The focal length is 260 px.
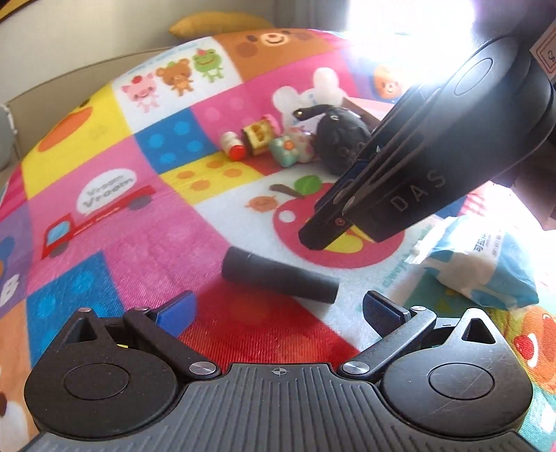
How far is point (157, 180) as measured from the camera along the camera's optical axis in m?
0.296

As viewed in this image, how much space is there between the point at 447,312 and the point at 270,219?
0.568 ft

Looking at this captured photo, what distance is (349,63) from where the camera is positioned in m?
0.413

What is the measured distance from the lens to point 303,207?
257 mm

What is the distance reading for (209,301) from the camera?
16.6 cm

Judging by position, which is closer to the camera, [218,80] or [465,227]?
[465,227]

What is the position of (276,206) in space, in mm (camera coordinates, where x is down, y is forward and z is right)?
(-23, 258, -3)

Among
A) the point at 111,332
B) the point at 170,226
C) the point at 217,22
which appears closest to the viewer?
the point at 111,332

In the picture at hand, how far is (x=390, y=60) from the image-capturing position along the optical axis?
0.437m

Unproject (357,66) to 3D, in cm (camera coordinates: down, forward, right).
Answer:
(-31.7, 41.8, 15.0)

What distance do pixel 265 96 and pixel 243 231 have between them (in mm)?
274

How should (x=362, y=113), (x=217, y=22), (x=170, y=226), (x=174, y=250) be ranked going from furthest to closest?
(x=217, y=22), (x=362, y=113), (x=170, y=226), (x=174, y=250)

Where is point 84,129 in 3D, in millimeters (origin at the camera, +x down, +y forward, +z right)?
(-150, 285, -292)

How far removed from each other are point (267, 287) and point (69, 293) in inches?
6.56

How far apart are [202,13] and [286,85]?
0.741 m

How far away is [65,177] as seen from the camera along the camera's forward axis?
0.880 ft

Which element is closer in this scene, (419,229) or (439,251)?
(439,251)

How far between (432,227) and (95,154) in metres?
0.439

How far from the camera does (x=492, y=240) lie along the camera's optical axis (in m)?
0.151

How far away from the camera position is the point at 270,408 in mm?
45

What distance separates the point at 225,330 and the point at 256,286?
3.5 cm

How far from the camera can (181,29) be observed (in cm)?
68.5

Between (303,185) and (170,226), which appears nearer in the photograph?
(170,226)
